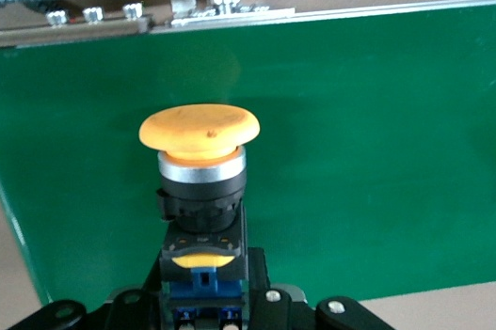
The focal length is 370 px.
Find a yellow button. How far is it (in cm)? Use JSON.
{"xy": [204, 131], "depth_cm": 11.0}
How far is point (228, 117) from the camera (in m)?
0.122
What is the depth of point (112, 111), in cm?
14.4
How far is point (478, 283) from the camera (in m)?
0.197
